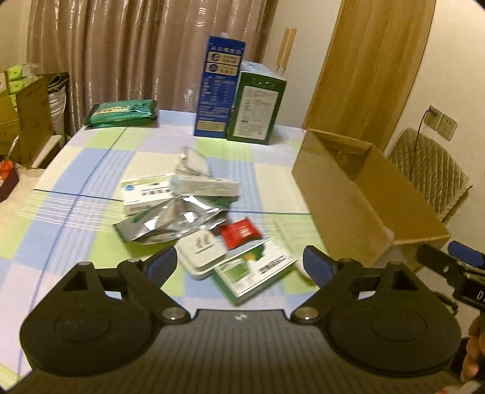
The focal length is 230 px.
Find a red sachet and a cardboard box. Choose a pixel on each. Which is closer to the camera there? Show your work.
Red sachet: at (238, 233), depth: about 35.7 cm
Cardboard box: at (367, 212), depth: about 28.6 cm
Compare the depths: 28.6 < 35.7
Answer: cardboard box
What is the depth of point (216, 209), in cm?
35.3
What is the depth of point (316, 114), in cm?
79.4
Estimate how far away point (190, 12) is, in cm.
107.3
